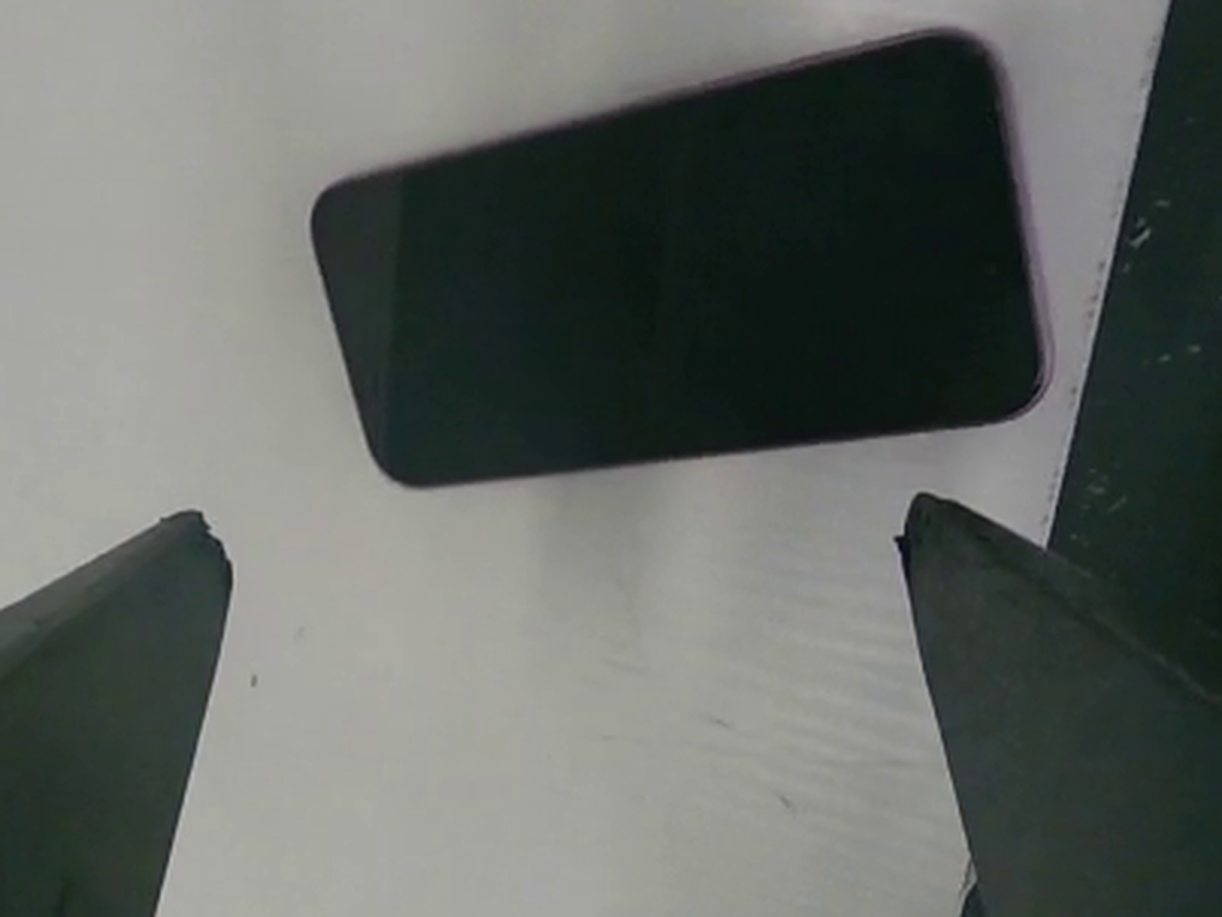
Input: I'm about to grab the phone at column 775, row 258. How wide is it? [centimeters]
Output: about 6.9 cm
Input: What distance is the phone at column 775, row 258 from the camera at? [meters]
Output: about 0.219 m
